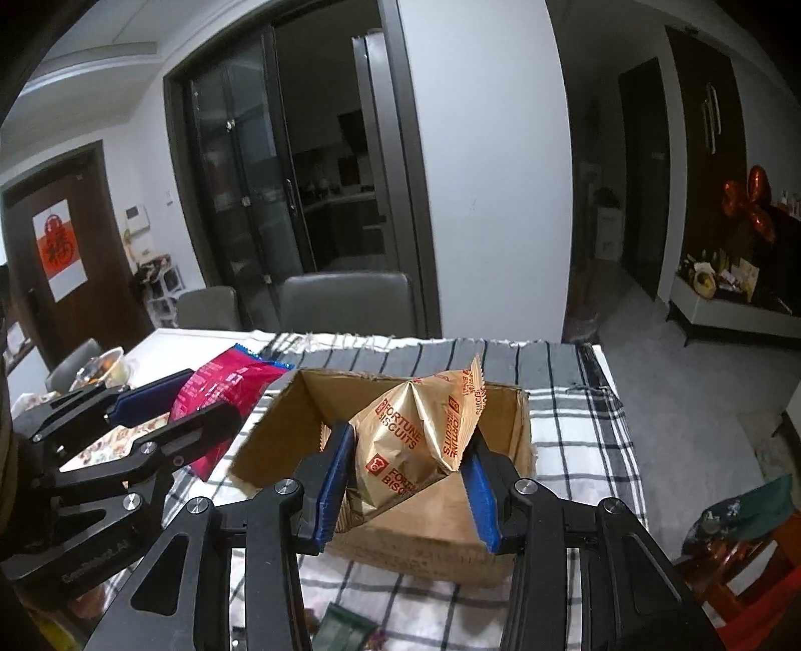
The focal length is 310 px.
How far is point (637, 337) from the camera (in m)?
1.63
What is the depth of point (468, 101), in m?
0.88
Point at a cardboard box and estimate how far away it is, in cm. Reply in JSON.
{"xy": [435, 541], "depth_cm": 15.5}
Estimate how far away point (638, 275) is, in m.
2.28
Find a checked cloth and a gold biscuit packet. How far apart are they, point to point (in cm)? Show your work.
Checked cloth: pixel (579, 434), depth ≈ 36.6 cm
Gold biscuit packet: pixel (413, 434), depth ≈ 10.7 cm
Gap in the image plane ≈ 25.6 cm
Depth gap = 36.6 − 10.7 = 25.9 cm
Total distance = √(gap in the image plane² + depth gap²) = √(25.6² + 25.9²) = 36.4 cm
